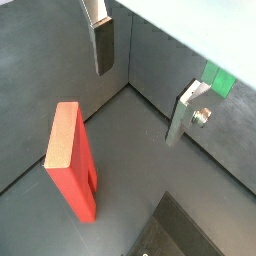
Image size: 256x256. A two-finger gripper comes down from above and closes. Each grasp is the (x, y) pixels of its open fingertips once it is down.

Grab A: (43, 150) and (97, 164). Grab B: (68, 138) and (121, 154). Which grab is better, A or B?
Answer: A

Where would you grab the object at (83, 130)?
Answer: [[38, 157], [101, 151]]

